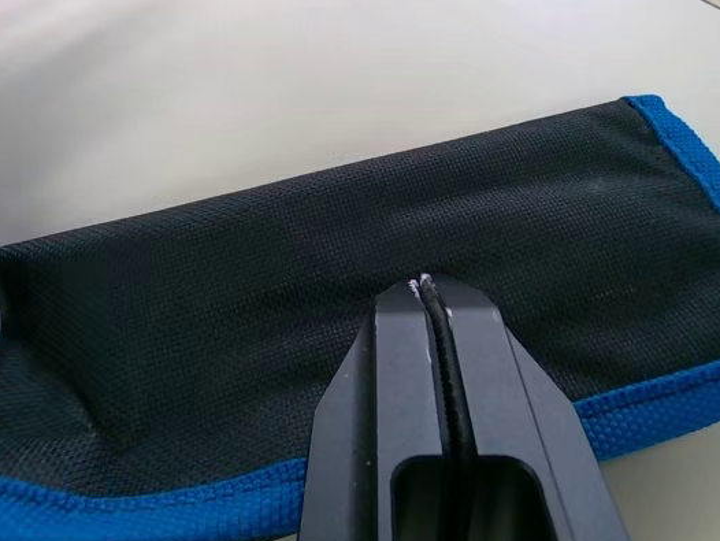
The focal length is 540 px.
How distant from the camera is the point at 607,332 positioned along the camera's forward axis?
101 millimetres

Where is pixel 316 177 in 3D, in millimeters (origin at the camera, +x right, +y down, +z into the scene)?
(-9, -21, 119)

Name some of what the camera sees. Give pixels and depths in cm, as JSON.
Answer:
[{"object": "folded tool roll", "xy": [329, 248], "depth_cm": 11.2}]

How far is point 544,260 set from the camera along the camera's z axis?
0.106 m

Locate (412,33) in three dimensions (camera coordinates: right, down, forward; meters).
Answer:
(0.016, -0.072, 0.161)

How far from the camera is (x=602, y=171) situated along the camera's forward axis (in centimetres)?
11.8

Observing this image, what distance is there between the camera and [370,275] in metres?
0.110

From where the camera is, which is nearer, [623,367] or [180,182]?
[623,367]

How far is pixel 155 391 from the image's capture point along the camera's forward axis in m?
0.097

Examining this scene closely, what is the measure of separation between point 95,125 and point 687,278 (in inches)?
5.82

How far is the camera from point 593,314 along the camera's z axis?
0.103 metres

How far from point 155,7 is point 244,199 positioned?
0.328 ft

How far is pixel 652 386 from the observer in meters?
0.091

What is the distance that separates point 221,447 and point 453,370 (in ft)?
0.147

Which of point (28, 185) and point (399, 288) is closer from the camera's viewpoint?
point (399, 288)

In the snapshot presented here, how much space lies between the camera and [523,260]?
0.107 metres
